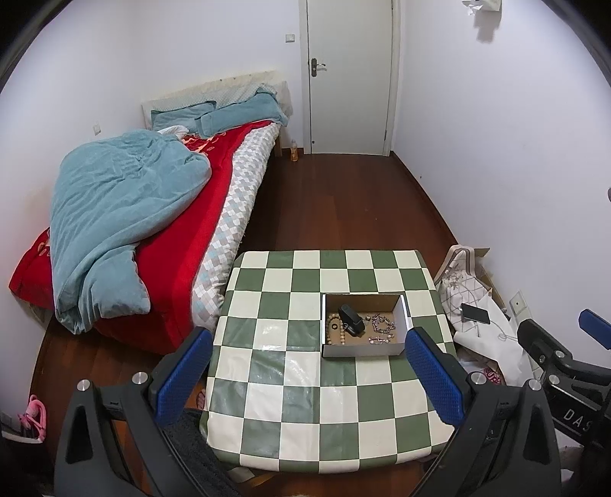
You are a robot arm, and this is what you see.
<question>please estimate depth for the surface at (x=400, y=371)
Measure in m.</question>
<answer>Its depth is about 0.434 metres.</answer>
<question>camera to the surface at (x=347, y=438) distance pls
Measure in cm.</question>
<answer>The depth is 34.4 centimetres.</answer>
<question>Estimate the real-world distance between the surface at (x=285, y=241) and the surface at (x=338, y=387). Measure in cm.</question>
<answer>Somewhere around 103.1 centimetres.</answer>
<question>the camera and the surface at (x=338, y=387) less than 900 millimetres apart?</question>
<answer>yep</answer>
